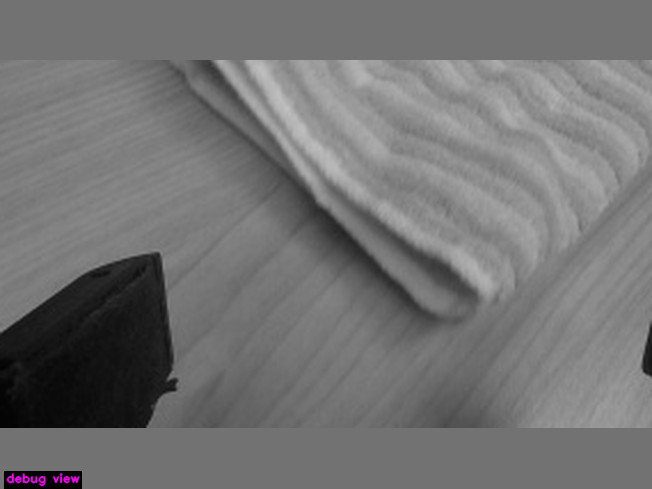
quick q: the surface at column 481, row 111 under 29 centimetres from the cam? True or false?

true

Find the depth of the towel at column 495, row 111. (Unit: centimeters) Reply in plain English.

The towel at column 495, row 111 has a depth from the camera of 14.3 centimetres.

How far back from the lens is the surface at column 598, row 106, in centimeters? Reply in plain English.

The distance between the lens and the surface at column 598, row 106 is 14.4 centimetres.

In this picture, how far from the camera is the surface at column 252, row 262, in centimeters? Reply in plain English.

In camera coordinates, the surface at column 252, row 262 has a depth of 13.5 centimetres.

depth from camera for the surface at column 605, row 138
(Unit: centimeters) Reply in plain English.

Along the camera's viewing axis, the surface at column 605, row 138 is 13.8 centimetres out.

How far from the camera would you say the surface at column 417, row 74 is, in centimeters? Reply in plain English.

The estimated depth of the surface at column 417, row 74 from the camera is 15.2 centimetres.

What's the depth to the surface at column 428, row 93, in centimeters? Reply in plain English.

The camera sees the surface at column 428, row 93 at a depth of 14.8 centimetres.

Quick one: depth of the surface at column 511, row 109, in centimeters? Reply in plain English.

From the viewpoint of this photo, the surface at column 511, row 109 is 14.6 centimetres away.

